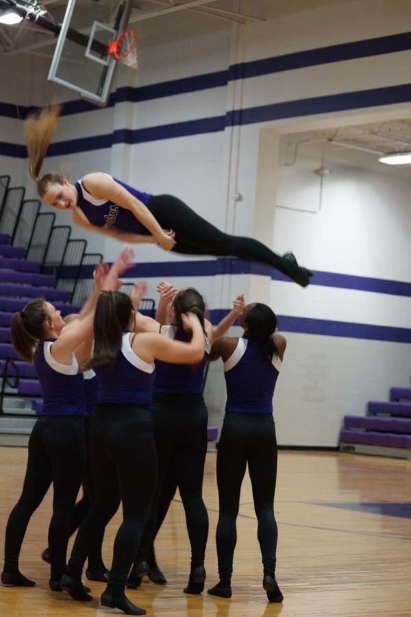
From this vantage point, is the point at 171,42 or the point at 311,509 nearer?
the point at 311,509

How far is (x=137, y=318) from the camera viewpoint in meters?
5.73

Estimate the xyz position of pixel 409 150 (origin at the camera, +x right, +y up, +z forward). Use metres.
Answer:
(3.74, 2.90, 17.45)

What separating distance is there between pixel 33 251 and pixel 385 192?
23.7 feet

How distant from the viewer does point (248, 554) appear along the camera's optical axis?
711 cm

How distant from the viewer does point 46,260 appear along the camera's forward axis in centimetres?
1938

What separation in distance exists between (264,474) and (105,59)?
6.06 m

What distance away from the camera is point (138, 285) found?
5438 mm

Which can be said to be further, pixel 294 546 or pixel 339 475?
pixel 339 475

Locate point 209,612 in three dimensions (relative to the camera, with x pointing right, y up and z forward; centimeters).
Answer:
(2, -165, 517)

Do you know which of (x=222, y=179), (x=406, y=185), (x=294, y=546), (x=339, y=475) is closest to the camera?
(x=294, y=546)

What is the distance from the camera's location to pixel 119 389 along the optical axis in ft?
16.4

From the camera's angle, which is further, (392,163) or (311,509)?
(392,163)

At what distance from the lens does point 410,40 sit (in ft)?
43.9

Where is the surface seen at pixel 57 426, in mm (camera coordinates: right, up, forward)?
(-835, -661, 5352)

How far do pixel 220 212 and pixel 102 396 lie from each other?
11123 mm

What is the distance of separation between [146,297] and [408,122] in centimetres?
568

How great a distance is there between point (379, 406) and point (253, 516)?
9.35 m

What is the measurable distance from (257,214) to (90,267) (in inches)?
172

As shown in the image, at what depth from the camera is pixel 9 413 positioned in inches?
578

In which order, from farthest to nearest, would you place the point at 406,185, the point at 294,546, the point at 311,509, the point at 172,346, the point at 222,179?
the point at 406,185, the point at 222,179, the point at 311,509, the point at 294,546, the point at 172,346

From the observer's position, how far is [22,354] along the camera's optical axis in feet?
18.0

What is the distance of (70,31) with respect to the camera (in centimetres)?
1014
